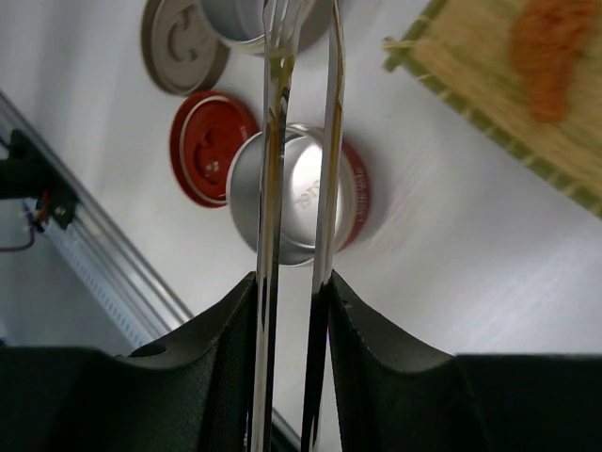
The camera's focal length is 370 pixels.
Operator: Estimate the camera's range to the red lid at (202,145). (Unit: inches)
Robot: about 15.4 in
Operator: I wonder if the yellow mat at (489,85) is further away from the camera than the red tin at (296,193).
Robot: no
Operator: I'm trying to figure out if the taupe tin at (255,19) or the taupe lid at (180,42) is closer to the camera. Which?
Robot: the taupe tin
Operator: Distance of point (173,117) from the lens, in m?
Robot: about 0.415 m
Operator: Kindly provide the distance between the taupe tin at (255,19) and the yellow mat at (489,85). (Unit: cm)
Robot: about 21.1 cm
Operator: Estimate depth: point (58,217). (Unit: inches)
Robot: about 23.0 in
